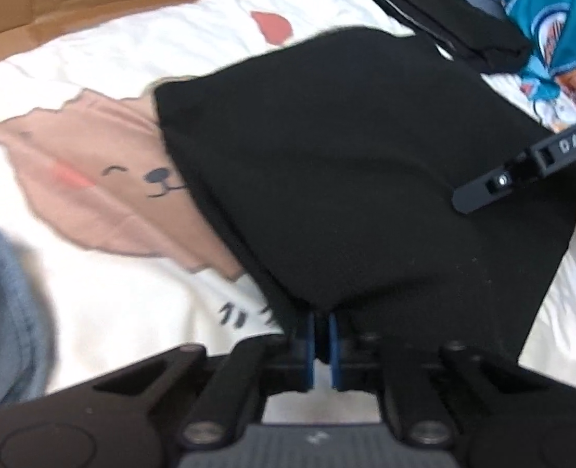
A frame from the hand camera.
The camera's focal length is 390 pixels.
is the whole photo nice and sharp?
no, it's a bit soft and blurry
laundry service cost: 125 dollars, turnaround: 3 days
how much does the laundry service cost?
the laundry service costs 125 dollars.
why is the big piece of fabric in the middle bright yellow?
it's not yellow, it's black
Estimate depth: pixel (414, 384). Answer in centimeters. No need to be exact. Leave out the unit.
8
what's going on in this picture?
a dark gripper at the bottom edge is right up against a piece of black fabric lying on a white sheet with a cartoon animal print, with another tool tip reaching in from the right.
